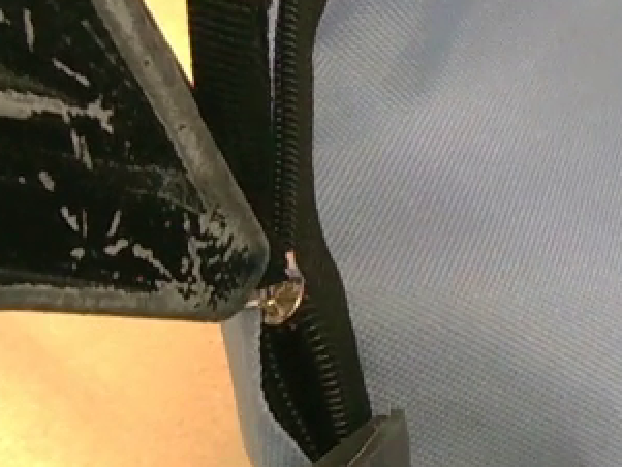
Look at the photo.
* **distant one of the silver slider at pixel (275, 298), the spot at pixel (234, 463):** The spot at pixel (234, 463).
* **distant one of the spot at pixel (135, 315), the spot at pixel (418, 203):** The spot at pixel (418, 203).
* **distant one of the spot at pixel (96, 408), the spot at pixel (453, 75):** The spot at pixel (96, 408).
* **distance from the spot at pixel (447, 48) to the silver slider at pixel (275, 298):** 8.4 cm.
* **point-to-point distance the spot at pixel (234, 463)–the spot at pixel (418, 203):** 10.5 cm.
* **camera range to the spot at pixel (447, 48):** 19.3 cm.
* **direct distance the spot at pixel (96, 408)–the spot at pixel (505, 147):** 13.7 cm.
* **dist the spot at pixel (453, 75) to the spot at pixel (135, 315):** 10.2 cm.
